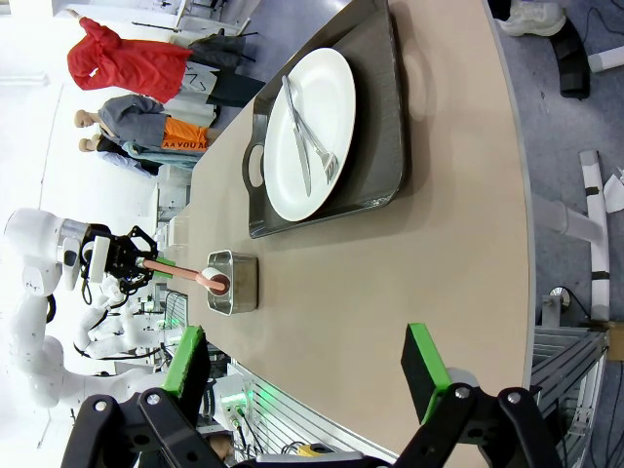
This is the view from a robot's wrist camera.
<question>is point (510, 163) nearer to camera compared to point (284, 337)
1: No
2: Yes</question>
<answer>2</answer>
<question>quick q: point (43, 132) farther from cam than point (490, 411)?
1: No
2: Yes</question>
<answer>2</answer>
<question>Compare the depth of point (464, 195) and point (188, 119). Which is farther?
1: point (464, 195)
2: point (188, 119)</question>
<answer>2</answer>
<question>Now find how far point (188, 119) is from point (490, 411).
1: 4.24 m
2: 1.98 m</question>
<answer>1</answer>
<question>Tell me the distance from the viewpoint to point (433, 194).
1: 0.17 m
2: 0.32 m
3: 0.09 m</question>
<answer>2</answer>
